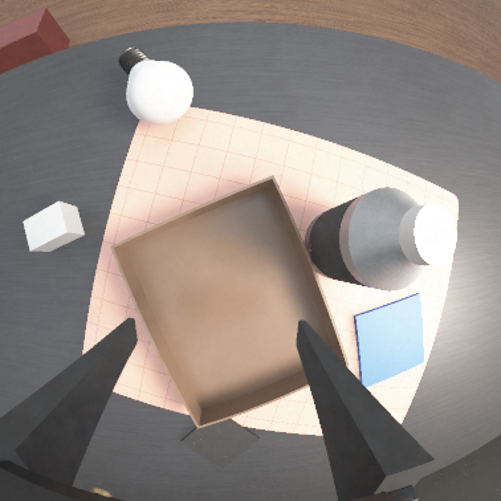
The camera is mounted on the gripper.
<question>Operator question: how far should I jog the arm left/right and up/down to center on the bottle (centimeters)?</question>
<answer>right: 8.6, up: 5.5</answer>
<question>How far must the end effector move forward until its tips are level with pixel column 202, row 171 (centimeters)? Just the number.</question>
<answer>11.1</answer>
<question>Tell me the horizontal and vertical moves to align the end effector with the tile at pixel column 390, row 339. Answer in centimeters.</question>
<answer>right: 16.4, down: 5.7</answer>
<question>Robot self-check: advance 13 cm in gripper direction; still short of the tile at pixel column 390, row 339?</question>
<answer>No</answer>
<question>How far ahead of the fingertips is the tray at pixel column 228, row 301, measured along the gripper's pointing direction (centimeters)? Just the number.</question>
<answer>8.1</answer>
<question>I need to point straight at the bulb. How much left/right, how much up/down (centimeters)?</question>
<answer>left: 5.0, up: 15.8</answer>
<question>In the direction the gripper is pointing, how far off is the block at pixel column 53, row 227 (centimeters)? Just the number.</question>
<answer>6.5</answer>
